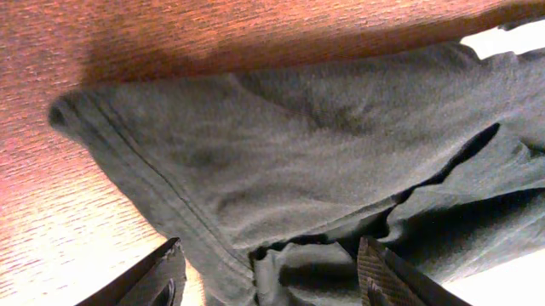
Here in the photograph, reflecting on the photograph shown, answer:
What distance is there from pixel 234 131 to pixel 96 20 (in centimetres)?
6.5

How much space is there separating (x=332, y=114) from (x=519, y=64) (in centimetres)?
11.6

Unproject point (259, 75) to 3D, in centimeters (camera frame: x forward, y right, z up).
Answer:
(12.0, -0.7, 3.4)

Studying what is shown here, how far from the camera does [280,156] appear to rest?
0.137m

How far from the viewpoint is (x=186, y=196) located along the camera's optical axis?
0.437 feet

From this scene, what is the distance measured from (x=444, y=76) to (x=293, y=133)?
0.085 meters

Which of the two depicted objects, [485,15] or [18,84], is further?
[485,15]

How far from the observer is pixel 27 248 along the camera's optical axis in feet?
0.412

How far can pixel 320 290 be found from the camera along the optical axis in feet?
0.604

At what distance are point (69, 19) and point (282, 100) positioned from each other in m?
0.085

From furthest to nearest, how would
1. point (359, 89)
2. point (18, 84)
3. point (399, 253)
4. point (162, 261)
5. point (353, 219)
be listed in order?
point (399, 253) → point (353, 219) → point (359, 89) → point (18, 84) → point (162, 261)

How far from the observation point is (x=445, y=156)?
0.558ft

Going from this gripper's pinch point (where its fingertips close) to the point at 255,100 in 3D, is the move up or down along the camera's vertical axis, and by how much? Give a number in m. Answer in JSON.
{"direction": "up", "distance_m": 0.057}

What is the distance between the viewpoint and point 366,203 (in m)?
0.164

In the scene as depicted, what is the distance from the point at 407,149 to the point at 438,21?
0.066 metres

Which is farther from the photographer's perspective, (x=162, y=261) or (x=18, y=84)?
(x=18, y=84)

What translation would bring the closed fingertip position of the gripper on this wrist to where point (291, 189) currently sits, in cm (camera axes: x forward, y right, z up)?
(5.2, 1.0, 1.5)

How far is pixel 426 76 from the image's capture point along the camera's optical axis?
139mm

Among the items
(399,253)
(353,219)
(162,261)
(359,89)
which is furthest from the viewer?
(399,253)

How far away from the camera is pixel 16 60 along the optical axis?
98 mm

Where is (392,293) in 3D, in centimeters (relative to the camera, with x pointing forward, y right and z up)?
(7.0, 3.0, -3.6)

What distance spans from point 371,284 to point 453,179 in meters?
0.137

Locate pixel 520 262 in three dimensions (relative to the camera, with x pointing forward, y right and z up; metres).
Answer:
(0.252, 0.227, -0.100)

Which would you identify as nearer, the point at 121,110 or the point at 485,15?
the point at 121,110

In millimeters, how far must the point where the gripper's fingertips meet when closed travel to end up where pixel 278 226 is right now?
60

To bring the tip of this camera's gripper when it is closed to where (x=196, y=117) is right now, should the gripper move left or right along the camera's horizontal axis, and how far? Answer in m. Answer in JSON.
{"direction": "left", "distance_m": 0.032}

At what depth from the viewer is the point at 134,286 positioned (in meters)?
0.062
